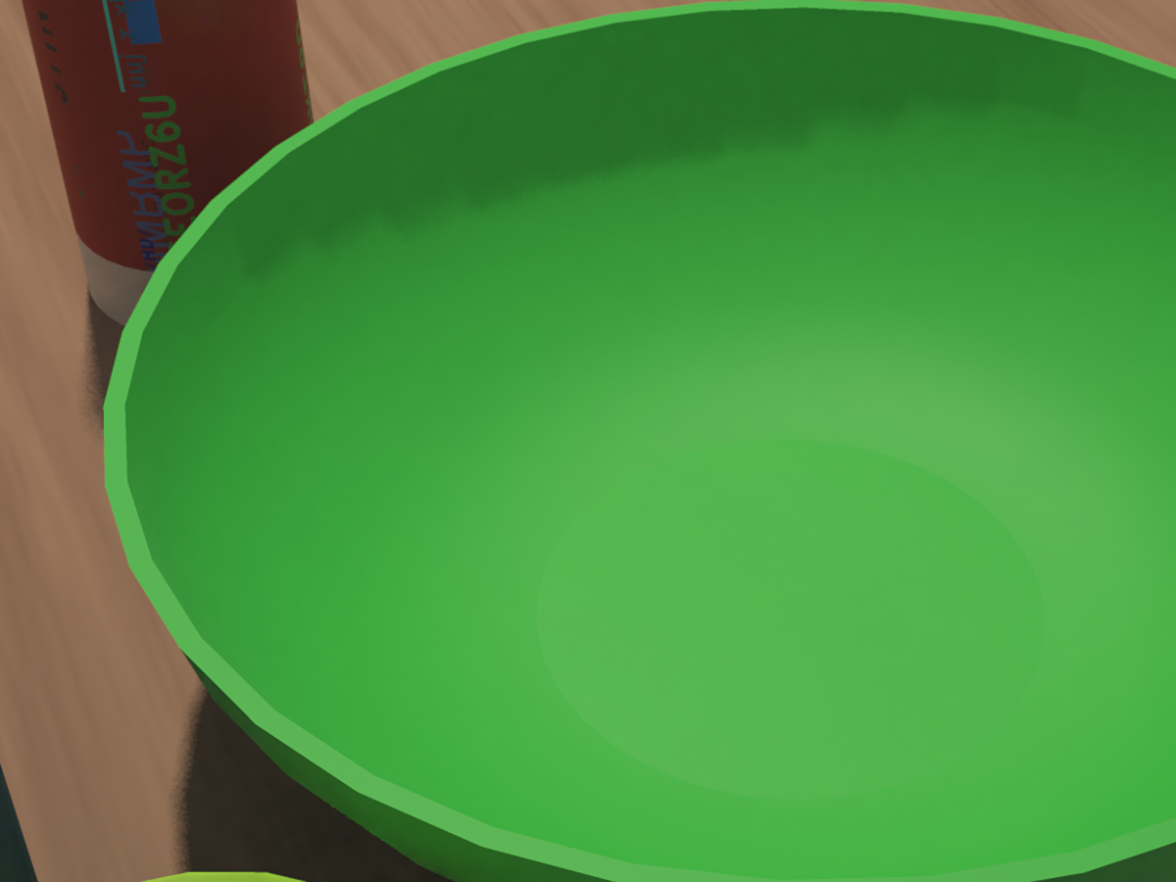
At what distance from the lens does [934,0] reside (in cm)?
50.0

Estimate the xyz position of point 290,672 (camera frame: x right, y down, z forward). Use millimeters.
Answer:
(-42, 33, 318)

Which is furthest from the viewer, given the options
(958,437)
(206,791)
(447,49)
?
(447,49)

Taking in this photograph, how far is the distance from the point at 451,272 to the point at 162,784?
0.103 meters

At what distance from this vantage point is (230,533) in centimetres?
33.3

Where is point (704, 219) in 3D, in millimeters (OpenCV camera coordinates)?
(21, -39, 400)

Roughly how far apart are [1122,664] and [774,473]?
6.8cm

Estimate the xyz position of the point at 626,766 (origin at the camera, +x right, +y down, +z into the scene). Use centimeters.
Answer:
(0.6, 4.8, 32.9)

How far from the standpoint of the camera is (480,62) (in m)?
0.383

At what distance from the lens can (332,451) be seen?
0.361 meters

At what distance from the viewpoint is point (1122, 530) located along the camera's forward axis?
359 millimetres

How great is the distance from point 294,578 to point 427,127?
8.7 centimetres

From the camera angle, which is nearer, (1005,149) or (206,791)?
(206,791)

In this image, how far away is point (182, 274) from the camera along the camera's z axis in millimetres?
342

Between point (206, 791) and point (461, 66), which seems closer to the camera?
point (206, 791)

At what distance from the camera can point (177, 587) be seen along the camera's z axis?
0.998ft

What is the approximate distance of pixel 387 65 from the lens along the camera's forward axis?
1.604ft

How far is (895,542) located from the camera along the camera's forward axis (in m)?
0.363

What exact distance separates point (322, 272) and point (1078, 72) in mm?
131

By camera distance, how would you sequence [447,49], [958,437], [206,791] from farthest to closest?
[447,49] > [958,437] > [206,791]

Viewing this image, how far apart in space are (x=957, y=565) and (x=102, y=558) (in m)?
0.141
